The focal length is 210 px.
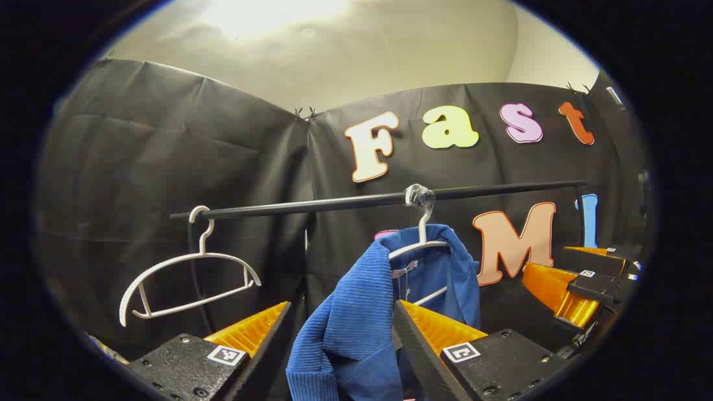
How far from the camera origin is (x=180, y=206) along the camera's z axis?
432mm

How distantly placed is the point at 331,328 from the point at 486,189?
0.287 meters

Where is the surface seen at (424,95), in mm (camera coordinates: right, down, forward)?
(330, -564, 833)

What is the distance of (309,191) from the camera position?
0.993 meters

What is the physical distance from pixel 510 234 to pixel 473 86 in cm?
74.4

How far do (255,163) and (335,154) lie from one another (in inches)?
15.64

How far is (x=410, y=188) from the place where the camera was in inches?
10.62

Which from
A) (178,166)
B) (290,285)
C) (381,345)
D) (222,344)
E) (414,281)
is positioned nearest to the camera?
(222,344)

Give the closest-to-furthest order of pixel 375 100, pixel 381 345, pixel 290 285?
pixel 381 345 → pixel 290 285 → pixel 375 100

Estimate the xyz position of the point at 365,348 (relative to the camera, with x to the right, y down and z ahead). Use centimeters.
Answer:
(1.2, 15.4, 14.6)

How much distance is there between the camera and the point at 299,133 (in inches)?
42.17

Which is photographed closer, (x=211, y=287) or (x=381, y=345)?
(x=381, y=345)

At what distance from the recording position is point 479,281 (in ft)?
1.832

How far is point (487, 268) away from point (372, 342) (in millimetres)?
585

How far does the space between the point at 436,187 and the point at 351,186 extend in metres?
0.363

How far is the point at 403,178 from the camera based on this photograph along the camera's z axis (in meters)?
0.779

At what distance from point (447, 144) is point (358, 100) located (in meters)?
0.714

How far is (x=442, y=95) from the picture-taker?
0.780 m

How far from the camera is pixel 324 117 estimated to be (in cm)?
113.3

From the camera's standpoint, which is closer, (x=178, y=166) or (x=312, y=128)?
(x=178, y=166)

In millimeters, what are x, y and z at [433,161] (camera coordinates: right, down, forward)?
(291, -168, 731)

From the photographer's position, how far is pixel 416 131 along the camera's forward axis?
801mm

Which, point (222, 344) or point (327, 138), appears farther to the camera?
point (327, 138)
